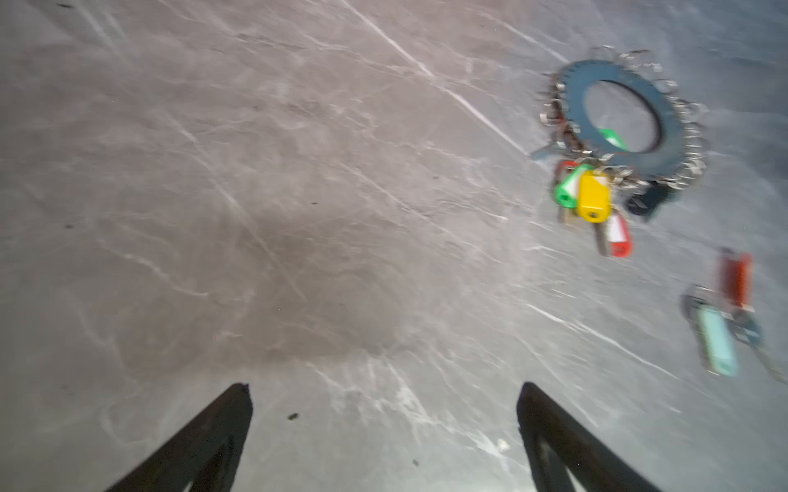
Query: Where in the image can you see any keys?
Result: (592, 199)
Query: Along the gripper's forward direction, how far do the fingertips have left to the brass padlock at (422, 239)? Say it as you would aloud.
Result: no brass padlock visible
